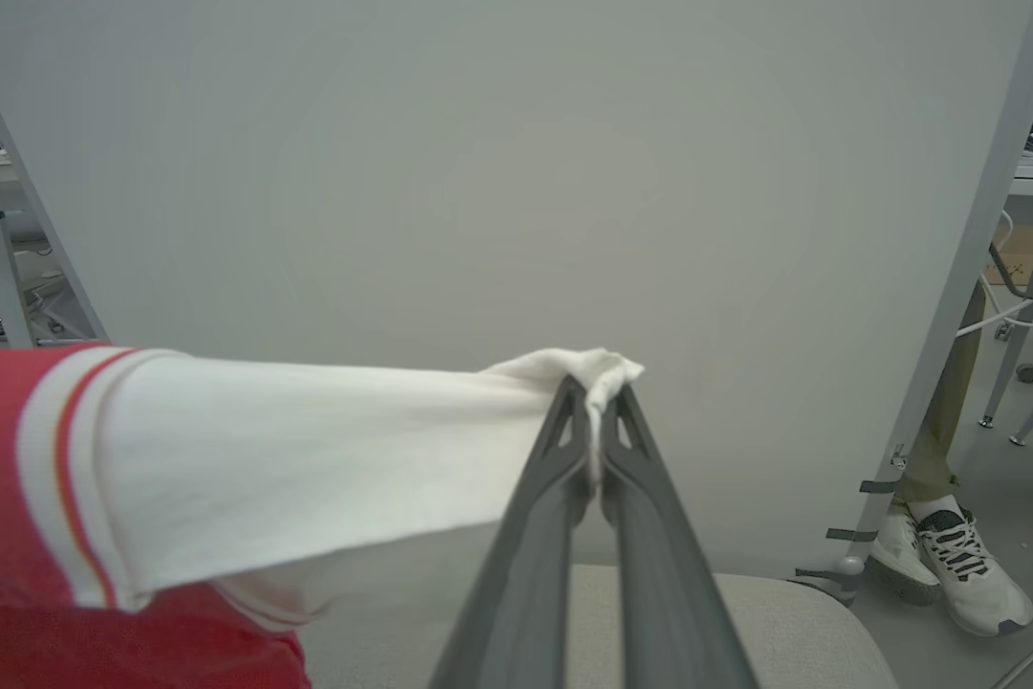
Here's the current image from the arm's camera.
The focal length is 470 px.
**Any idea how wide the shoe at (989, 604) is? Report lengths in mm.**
Roughly 102 mm.

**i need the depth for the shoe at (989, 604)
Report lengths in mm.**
Roughly 717 mm.

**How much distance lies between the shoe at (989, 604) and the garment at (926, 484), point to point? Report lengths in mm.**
Roughly 196 mm.

